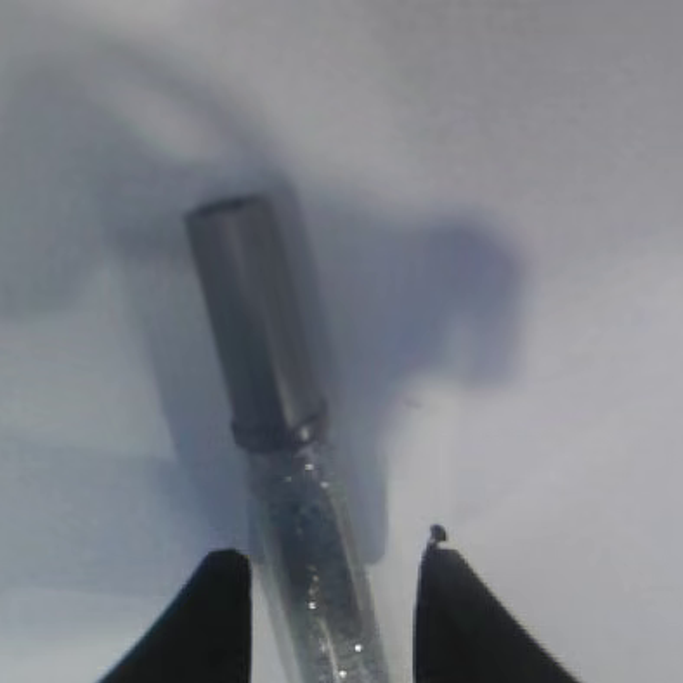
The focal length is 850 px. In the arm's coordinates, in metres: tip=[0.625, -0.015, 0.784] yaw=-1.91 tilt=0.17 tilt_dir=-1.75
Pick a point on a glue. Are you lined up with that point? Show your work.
Glue: at (304, 572)
Where the gripper would land: (325, 576)
Offset right in the image: about -0.003 m
Offset up in the image: about 0.001 m
Image right, in the arm's axes = (cos(yaw), sin(yaw)) = (cos(-1.91), sin(-1.91)) = (-0.333, -0.943)
Image up, in the arm's axes = (-sin(yaw), cos(yaw)) = (0.943, -0.333)
Move = offset right * image right + offset up * image up = -0.003 * (-0.333, -0.943) + 0.001 * (0.943, -0.333) = (0.002, 0.002) m
Target = tip + move = (0.625, -0.015) + (0.002, 0.002) = (0.627, -0.013) m
Length of the move = sqrt(0.002^2 + 0.002^2) = 0.003 m
Lined up (within 0.02 m)? 0.003 < 0.02, so yes
